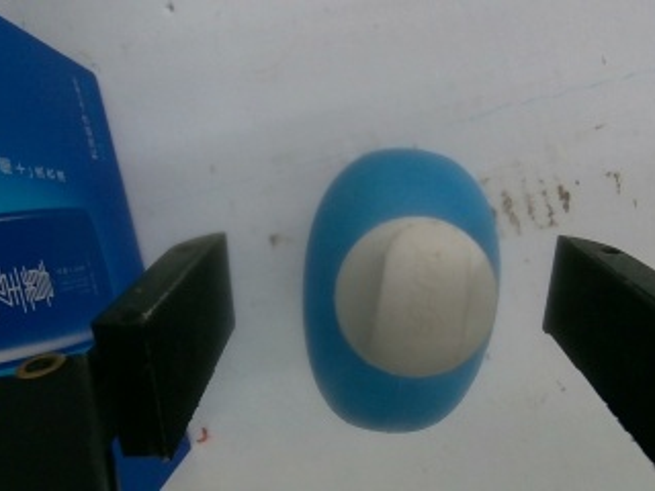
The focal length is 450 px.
> Let me check the distance from the surface at column 127, row 115 to the surface at column 398, row 209.
24 centimeters.
> Estimate the distance between the camera and the surface at column 172, row 189.
28 centimeters.
> Give me the depth of the surface at column 398, row 209.
10 centimeters.
> How far apart are the surface at column 475, row 119 and the surface at column 136, row 99 in real space, point to point?
21 centimeters.
> Is the surface at column 127, row 115 in excess of 10 centimeters from the lens? (Y/N)
Y.
> I'd like the distance from the camera to the surface at column 136, row 99.
28 centimeters.
> Give the depth of the surface at column 475, row 119 relative to the camera.
27 centimeters.
